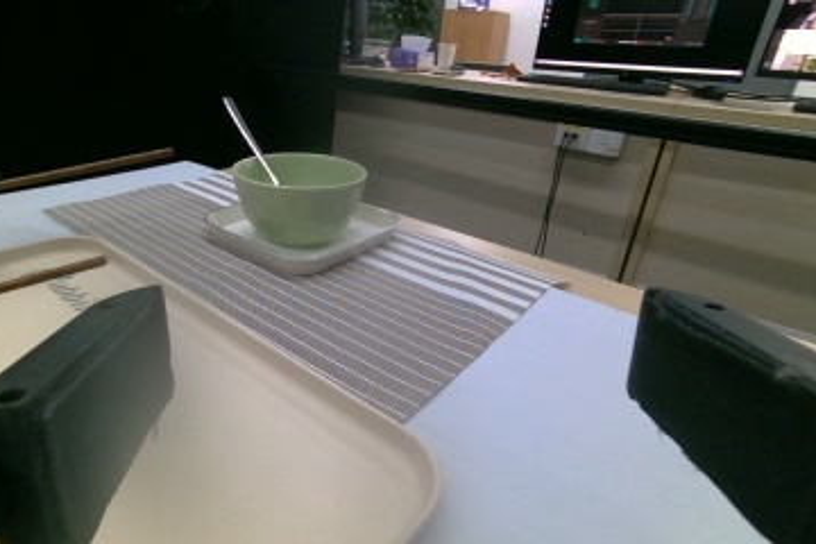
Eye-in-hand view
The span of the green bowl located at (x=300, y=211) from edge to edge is 101 millimetres.
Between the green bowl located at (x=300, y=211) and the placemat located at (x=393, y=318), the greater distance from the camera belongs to the green bowl.
